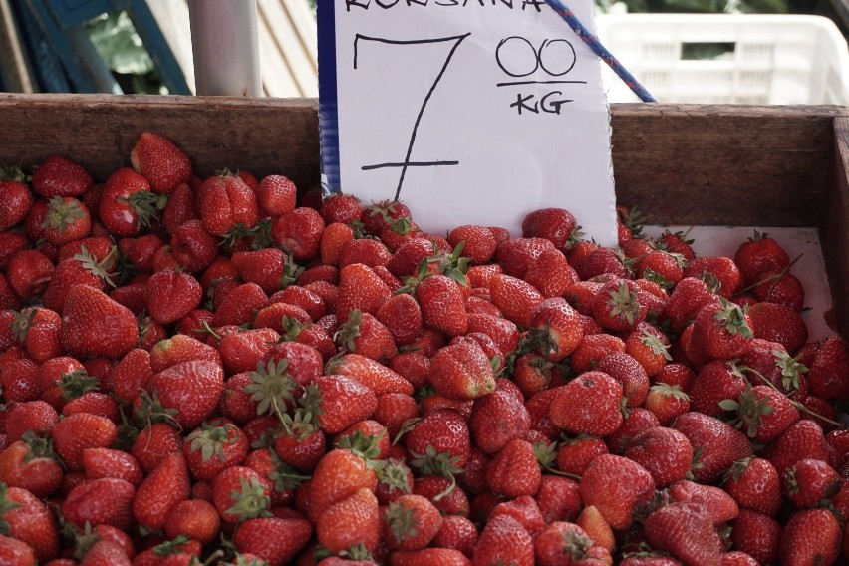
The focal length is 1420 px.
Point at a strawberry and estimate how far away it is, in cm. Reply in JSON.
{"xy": [187, 391], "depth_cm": 74.5}
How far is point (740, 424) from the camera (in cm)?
79.1
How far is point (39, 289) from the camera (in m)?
0.90
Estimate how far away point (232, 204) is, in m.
0.90
